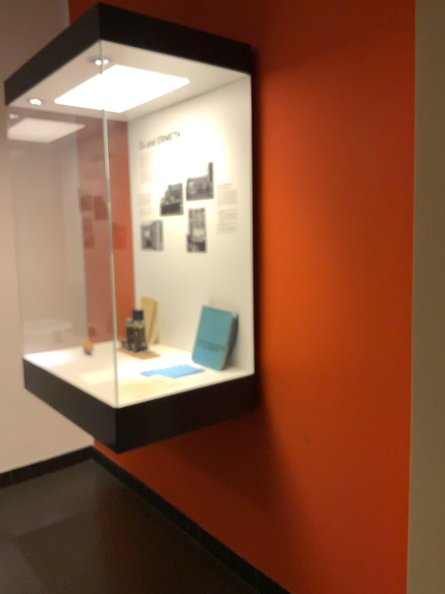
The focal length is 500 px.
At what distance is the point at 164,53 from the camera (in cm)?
156

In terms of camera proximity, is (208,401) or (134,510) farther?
(134,510)

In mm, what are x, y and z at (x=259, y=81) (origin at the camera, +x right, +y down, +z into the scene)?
(135, -742, 1782)

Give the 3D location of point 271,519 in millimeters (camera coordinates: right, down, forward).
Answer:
(191, 882, 1933)

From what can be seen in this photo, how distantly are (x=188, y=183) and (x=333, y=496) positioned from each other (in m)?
1.35

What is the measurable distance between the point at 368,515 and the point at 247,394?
58cm

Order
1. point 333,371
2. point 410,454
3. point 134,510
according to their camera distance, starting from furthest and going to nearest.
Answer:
point 134,510
point 333,371
point 410,454

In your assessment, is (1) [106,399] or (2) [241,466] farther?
(2) [241,466]

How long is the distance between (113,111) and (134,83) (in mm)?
490

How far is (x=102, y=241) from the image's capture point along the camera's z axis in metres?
2.96

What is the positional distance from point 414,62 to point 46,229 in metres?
2.36

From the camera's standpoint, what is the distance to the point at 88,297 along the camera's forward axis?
3.15 m

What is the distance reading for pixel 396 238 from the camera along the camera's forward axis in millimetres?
1413

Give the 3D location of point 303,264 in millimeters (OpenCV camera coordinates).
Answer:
(278, -88, 1701)

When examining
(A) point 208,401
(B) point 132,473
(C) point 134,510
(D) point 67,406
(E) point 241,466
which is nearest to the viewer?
(A) point 208,401

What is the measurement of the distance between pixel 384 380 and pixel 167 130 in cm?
145

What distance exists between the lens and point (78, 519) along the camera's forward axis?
2.56 m

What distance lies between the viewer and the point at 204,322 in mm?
2025

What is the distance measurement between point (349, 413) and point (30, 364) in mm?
1330

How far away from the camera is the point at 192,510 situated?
238cm

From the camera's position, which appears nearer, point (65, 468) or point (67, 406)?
point (67, 406)

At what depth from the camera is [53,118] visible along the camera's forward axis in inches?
108

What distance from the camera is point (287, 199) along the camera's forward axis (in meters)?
1.73
